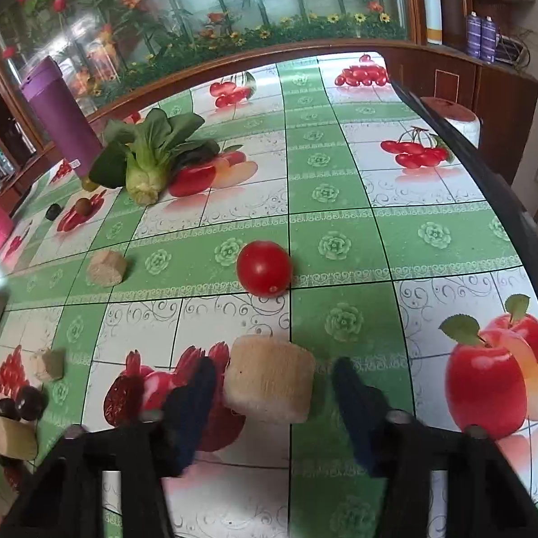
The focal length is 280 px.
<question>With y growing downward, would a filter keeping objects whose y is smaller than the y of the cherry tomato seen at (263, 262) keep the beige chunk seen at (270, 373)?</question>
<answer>No.</answer>
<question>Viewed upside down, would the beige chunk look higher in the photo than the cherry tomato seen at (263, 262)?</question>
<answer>Yes.</answer>
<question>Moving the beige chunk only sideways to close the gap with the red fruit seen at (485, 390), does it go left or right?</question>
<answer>Right.</answer>
